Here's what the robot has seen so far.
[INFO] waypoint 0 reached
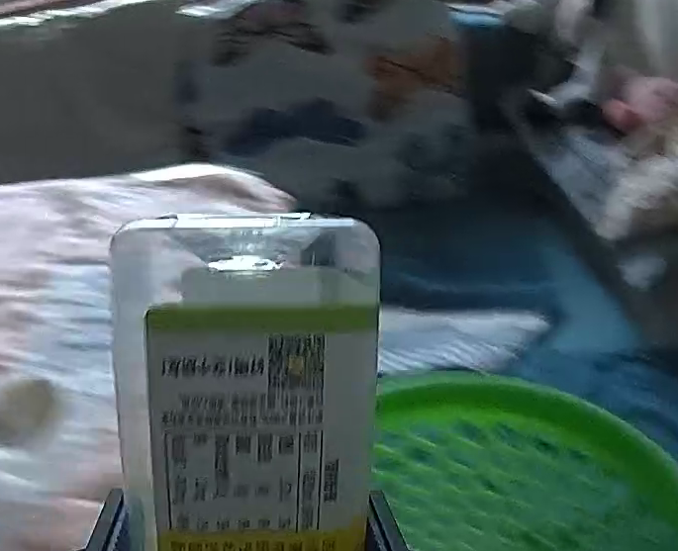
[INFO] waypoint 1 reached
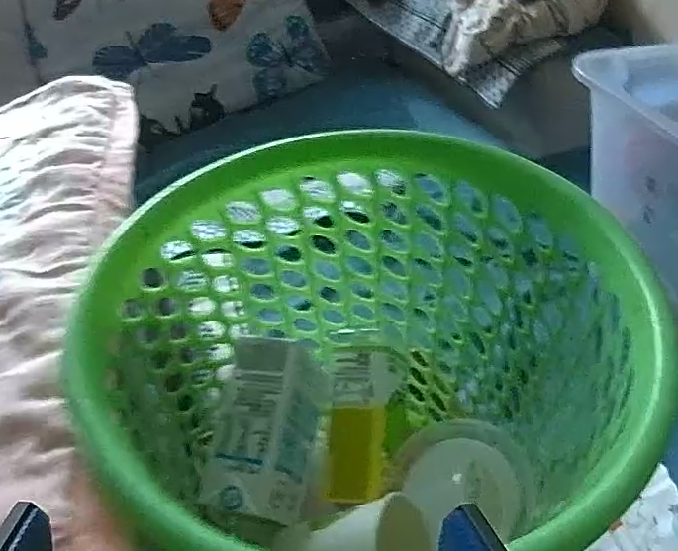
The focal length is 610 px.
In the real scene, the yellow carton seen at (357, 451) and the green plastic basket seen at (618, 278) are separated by 18.7 cm, point to point.
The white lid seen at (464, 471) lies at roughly 33.6 cm from the camera.
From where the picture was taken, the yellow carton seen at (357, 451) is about 36.4 cm away.
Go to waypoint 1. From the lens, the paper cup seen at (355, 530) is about 29.1 cm away.
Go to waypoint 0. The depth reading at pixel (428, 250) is 106.6 cm.
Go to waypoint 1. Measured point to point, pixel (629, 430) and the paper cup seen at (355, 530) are 14.9 cm apart.
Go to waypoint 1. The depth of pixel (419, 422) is 46.5 cm.
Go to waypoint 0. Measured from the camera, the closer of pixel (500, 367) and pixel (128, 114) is pixel (500, 367).
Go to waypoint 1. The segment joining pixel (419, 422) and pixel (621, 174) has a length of 33.9 cm.
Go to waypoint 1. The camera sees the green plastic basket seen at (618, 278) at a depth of 27.2 cm.
